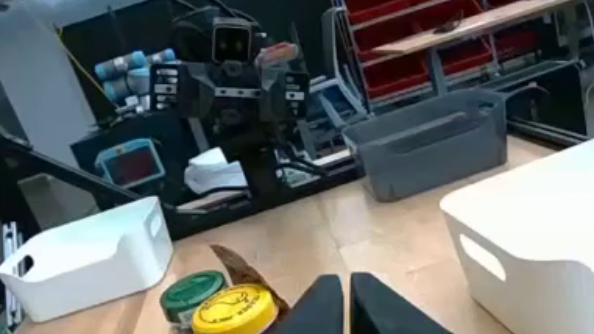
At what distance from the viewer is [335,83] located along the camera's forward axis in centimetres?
325.8

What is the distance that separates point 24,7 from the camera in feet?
14.44

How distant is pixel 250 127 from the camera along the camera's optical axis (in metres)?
0.72

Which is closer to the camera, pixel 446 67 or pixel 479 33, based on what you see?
pixel 479 33

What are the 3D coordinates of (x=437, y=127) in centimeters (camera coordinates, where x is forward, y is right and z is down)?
(63.4, 17.4, -4.8)

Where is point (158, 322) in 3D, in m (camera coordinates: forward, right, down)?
(0.526, -0.148, 0.165)

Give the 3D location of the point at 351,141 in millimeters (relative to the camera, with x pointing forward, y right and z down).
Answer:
(676, 72, -33)

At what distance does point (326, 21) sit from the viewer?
14.281 ft

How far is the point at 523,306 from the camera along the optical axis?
1.026 feet

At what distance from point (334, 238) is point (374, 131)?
0.19m

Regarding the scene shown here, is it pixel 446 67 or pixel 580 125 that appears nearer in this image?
pixel 580 125

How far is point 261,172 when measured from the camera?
75.7 cm

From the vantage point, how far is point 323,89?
3216 millimetres

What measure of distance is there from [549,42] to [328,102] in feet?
8.11

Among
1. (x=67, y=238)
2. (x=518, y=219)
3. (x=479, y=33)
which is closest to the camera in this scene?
(x=518, y=219)

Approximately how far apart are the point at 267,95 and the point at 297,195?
242 millimetres

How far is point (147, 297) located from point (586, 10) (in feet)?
13.15

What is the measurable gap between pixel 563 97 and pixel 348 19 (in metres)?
2.27

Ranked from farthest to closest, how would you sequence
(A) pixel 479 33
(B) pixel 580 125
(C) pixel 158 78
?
(A) pixel 479 33 → (B) pixel 580 125 → (C) pixel 158 78

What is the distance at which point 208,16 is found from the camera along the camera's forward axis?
0.63 metres

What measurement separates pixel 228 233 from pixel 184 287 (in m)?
0.39

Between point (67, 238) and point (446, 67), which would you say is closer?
point (67, 238)

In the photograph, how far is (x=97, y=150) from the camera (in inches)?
112.73
